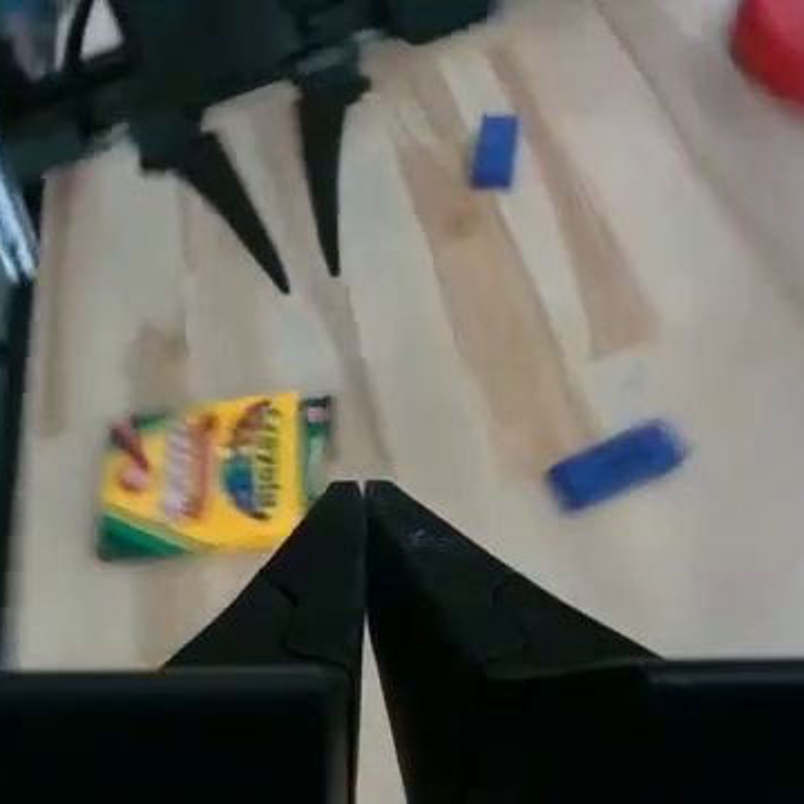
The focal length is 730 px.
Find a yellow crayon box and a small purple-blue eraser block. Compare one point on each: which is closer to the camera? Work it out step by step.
Yellow crayon box: at (211, 476), depth: about 34.1 cm
Small purple-blue eraser block: at (637, 454), depth: about 28.9 cm
Comparison: 28.9 < 34.1
Answer: small purple-blue eraser block
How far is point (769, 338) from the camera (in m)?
0.303
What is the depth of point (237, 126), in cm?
47.4
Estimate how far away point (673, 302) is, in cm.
32.4
